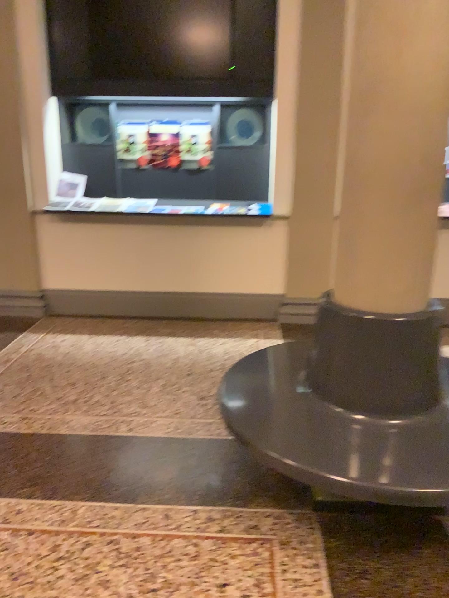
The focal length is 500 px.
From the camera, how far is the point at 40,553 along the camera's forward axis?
73.6 inches

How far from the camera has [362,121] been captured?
1.83 m

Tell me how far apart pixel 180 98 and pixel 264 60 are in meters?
0.79

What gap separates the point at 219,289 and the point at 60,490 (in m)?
2.67

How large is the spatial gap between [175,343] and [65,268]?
142 centimetres

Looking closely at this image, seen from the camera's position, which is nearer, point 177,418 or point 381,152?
point 381,152

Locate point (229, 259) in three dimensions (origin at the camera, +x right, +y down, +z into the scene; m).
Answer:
(0.05, -0.30, 4.56)

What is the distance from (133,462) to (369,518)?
1.11 meters

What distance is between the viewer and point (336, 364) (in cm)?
202

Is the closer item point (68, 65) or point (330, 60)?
point (330, 60)

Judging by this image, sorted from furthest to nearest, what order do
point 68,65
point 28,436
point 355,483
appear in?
point 68,65
point 28,436
point 355,483

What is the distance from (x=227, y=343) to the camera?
156 inches

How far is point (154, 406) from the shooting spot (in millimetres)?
2973

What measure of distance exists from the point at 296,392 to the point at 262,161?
117 inches

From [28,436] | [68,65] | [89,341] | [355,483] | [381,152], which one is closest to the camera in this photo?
[355,483]

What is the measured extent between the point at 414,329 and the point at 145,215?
3.07 meters

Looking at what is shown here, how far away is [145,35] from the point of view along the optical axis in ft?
14.0

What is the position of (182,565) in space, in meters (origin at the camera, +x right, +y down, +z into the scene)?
(-0.15, 1.00, 1.82)

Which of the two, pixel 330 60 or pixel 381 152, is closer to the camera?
pixel 381 152

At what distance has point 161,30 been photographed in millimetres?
4258

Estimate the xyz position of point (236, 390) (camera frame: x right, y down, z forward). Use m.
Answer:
(0.06, 0.44, 2.25)

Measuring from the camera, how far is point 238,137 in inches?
185

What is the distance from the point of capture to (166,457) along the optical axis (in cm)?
245
